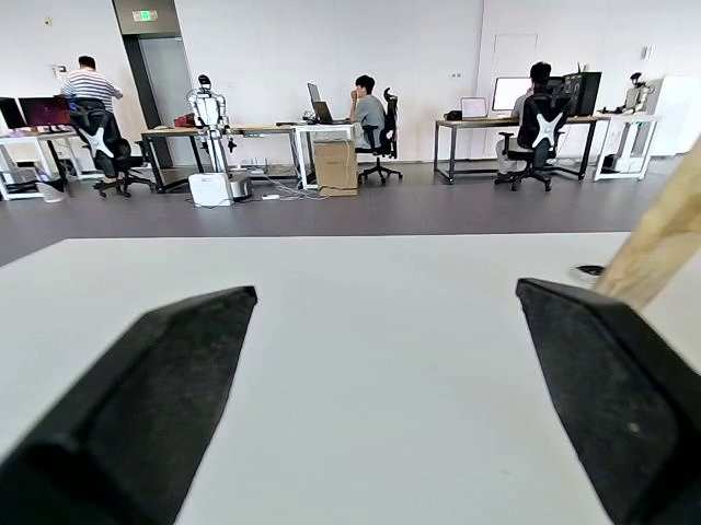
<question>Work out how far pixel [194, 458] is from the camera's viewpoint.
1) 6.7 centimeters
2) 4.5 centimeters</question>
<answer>1) 6.7 centimeters</answer>
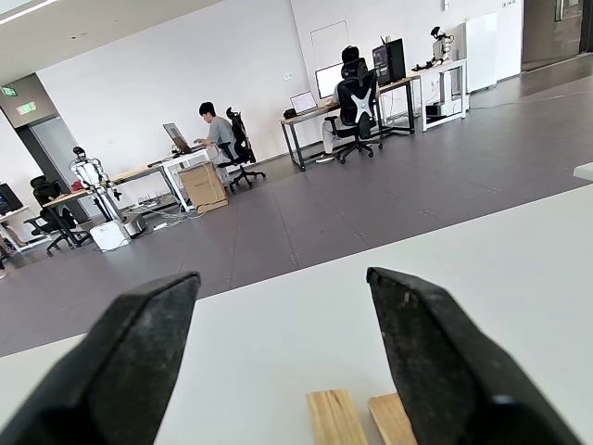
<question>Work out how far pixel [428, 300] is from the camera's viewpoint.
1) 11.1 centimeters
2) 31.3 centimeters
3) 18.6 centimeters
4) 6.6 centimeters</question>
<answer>4) 6.6 centimeters</answer>
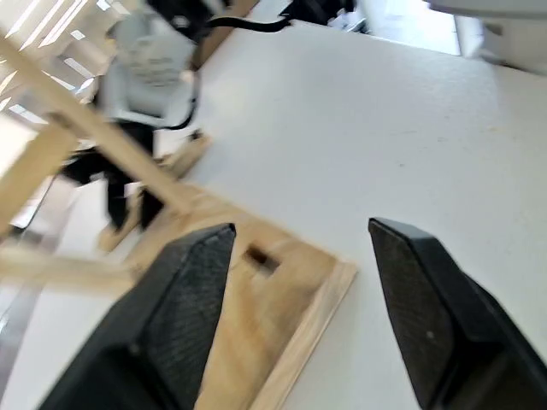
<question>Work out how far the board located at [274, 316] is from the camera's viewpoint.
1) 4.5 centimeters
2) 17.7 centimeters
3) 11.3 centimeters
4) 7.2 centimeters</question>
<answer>2) 17.7 centimeters</answer>
